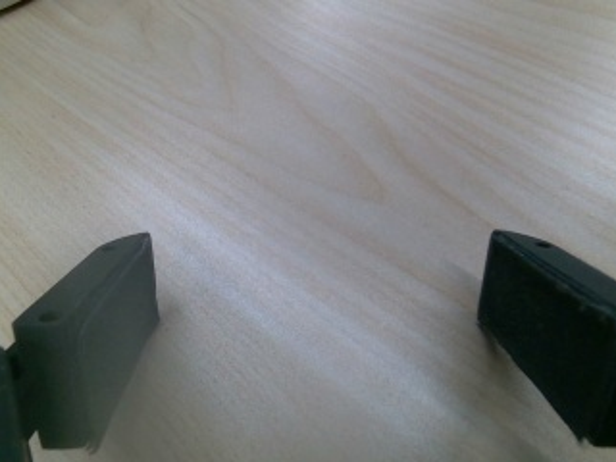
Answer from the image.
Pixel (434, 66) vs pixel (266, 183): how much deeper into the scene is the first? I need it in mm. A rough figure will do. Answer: 27 mm
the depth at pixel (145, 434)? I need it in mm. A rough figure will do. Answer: 90 mm
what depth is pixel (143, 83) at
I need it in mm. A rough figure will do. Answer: 141 mm
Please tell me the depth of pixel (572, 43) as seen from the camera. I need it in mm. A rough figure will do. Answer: 159 mm
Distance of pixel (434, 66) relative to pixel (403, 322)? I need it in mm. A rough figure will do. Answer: 95 mm
